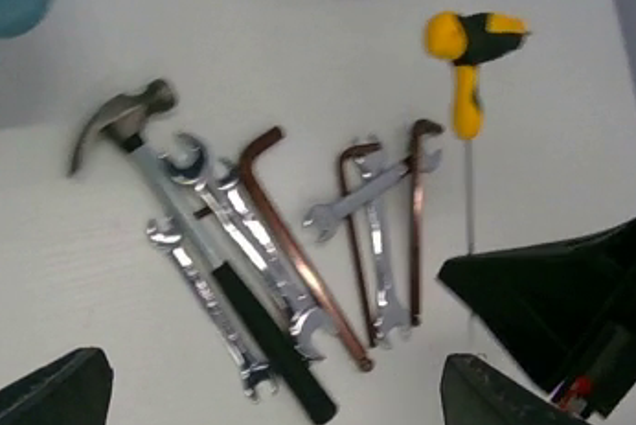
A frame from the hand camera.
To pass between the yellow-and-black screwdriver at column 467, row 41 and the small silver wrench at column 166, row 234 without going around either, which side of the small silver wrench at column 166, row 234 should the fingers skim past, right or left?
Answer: right
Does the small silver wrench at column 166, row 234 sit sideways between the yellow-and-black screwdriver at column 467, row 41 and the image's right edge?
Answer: no
